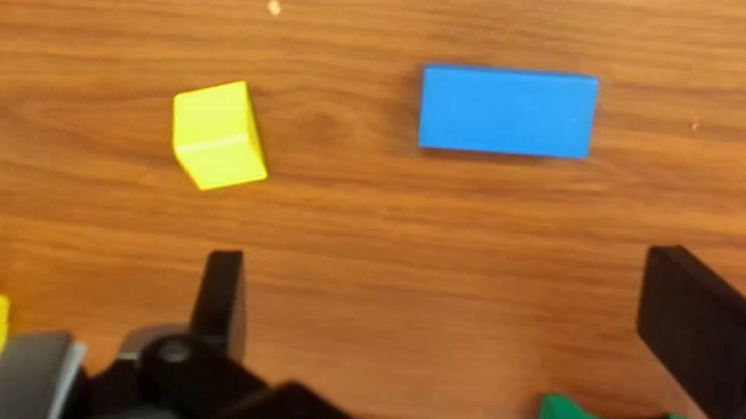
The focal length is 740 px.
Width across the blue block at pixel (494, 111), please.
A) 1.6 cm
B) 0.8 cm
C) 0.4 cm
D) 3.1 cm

D

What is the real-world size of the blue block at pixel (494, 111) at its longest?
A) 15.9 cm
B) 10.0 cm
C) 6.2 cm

C

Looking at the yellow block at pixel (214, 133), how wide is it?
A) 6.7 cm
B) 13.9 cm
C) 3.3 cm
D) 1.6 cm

C

